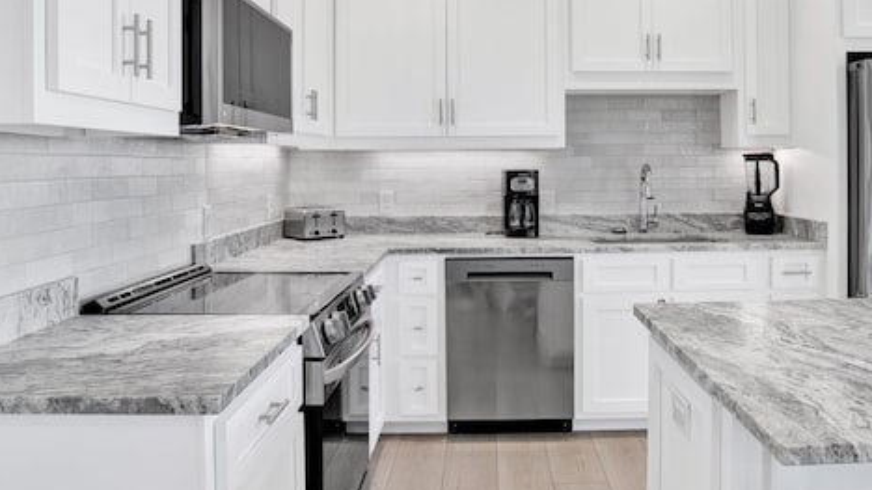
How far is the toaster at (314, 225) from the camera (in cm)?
368.4
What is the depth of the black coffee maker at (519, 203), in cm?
385.7
